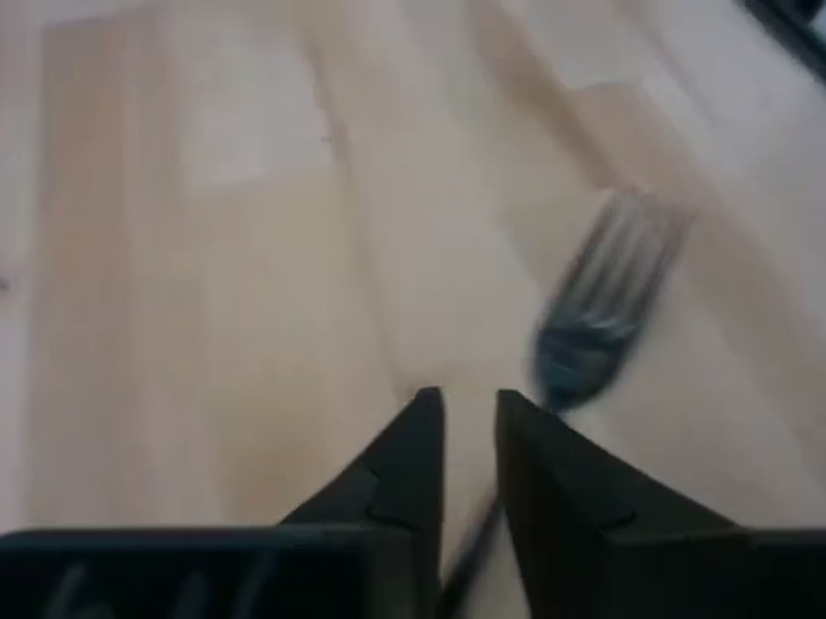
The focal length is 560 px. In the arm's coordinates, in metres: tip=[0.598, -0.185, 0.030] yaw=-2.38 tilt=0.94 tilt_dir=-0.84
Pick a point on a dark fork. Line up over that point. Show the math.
Dark fork: at (592, 324)
Where the gripper would land: (461, 452)
Offset right in the picture ≈ 0.036 m
Offset up in the picture ≈ 0.033 m
Picture right, in the arm's axes = (cos(yaw), sin(yaw)) = (cos(-2.38), sin(-2.38)) = (-0.724, -0.690)
Picture up, in the arm's axes = (-sin(yaw), cos(yaw)) = (0.690, -0.724)
Move = offset right · picture right + offset up · picture up = 0.036 · (-0.724, -0.690) + 0.033 · (0.690, -0.724) = (-0.003, -0.049) m
Target = tip + move = (0.598, -0.185) + (-0.003, -0.049) = (0.595, -0.234) m
Distance to move = √((-0.003)² + (-0.049)²) = 0.049 m
Lined up before the move (within 0.02 m)? 0.049 ≥ 0.02, so no
